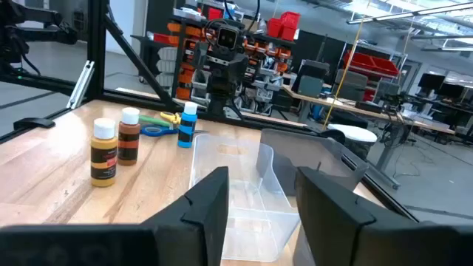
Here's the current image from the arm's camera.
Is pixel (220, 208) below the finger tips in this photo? yes
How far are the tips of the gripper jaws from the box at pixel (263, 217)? approx. 6.6 in
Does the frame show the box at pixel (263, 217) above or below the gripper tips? below
